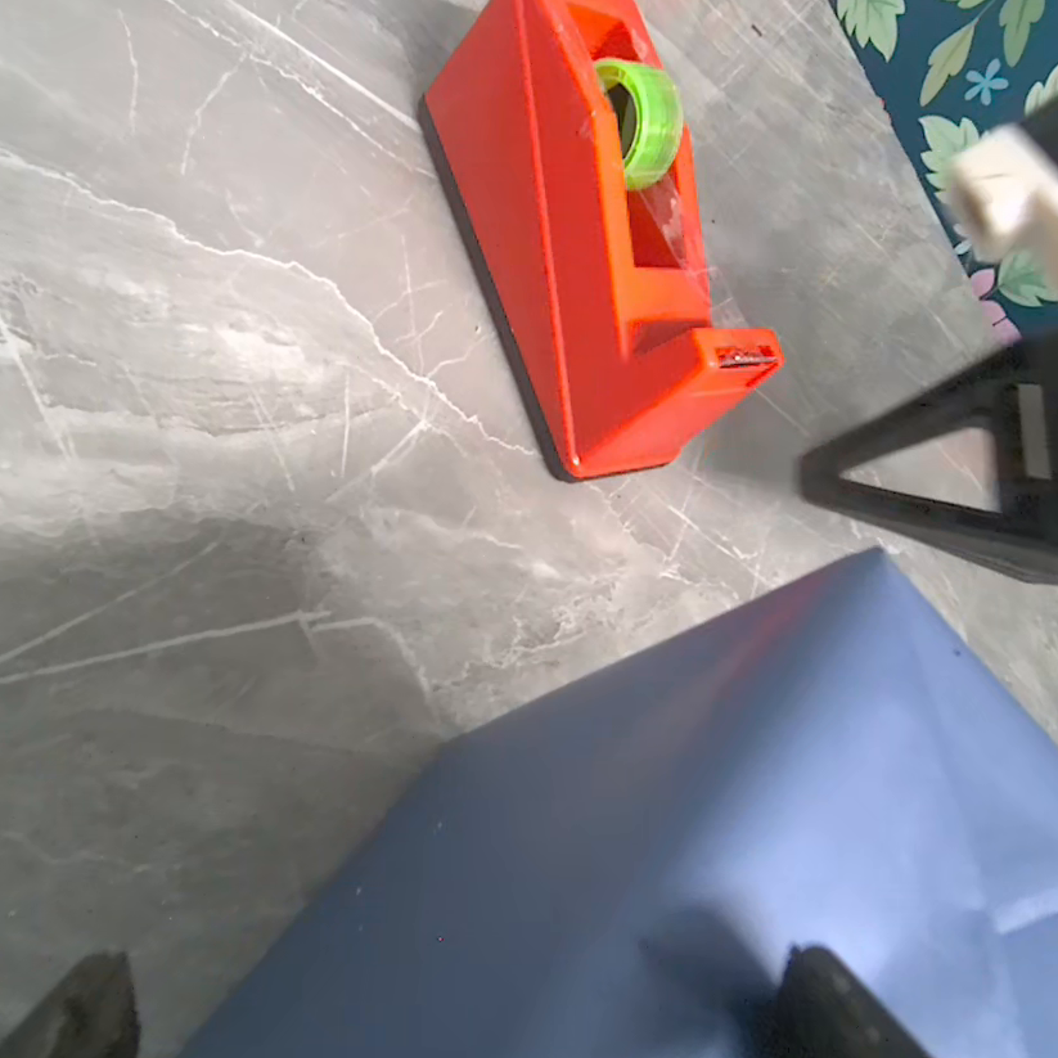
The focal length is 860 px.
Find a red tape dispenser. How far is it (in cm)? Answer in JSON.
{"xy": [555, 129], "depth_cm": 28.2}
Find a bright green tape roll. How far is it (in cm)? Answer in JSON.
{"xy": [642, 91], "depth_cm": 27.7}
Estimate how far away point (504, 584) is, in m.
0.270
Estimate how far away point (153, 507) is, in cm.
21.5
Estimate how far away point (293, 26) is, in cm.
31.1
